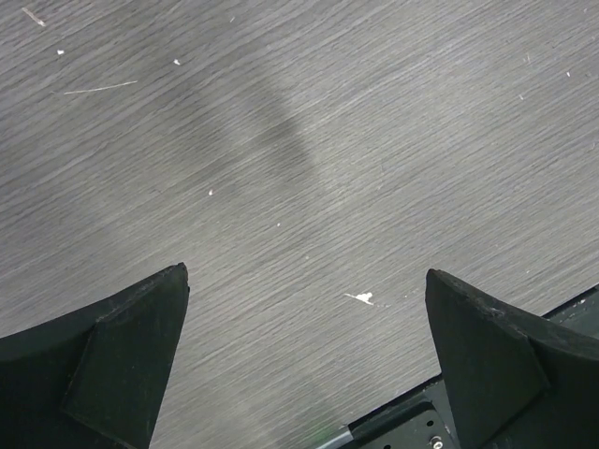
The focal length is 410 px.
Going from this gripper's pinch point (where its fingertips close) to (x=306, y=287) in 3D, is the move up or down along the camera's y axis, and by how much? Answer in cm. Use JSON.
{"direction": "down", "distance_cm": 2.4}

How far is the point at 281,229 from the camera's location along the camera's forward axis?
25.7 cm

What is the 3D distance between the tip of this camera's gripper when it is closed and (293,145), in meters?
0.112

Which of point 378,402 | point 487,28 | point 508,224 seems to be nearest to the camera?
point 487,28

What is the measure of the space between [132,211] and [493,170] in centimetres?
23.2

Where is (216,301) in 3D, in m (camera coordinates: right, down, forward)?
(-0.054, 0.051, 0.266)

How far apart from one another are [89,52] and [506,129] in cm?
24.9

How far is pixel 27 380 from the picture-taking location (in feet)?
0.218

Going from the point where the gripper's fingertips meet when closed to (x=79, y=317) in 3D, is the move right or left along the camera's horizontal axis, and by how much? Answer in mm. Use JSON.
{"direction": "left", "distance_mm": 54}

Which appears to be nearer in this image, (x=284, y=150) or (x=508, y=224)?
(x=284, y=150)

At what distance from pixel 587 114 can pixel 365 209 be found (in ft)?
0.541

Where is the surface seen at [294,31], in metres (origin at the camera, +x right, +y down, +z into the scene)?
(-0.003, -0.105, 0.219)

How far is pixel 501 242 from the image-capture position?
0.944ft

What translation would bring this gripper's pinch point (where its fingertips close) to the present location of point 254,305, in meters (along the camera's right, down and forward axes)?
(-0.033, 0.035, 0.122)

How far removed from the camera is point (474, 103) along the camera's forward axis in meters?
0.250

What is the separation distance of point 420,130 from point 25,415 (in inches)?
9.33

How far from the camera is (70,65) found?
20.8 cm

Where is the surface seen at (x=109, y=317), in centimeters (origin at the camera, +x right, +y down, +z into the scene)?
(-4.4, 2.2, 9.5)

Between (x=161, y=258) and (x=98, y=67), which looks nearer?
(x=98, y=67)

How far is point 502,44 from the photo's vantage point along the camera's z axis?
240 mm

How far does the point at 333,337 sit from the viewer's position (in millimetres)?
291

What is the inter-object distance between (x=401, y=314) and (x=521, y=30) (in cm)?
20.1

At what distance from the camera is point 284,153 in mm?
241

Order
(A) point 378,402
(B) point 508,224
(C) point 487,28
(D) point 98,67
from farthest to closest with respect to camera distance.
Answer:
(A) point 378,402 > (B) point 508,224 > (C) point 487,28 > (D) point 98,67

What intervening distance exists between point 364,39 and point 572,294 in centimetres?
25.9

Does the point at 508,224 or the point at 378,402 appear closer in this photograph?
the point at 508,224

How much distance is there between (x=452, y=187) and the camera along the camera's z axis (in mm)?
267
